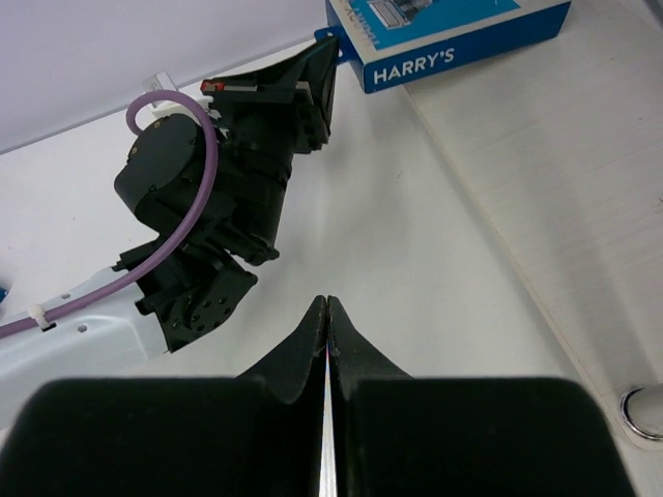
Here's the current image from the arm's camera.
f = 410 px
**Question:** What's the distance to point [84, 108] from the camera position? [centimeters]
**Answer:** 72.2 cm

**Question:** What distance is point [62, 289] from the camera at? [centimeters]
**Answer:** 54.8 cm

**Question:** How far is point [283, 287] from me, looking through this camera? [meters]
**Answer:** 0.432 m

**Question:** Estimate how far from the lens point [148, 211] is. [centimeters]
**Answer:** 24.6 cm

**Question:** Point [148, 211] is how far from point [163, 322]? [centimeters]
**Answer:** 7.5 cm

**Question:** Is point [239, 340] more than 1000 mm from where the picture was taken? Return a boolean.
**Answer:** false

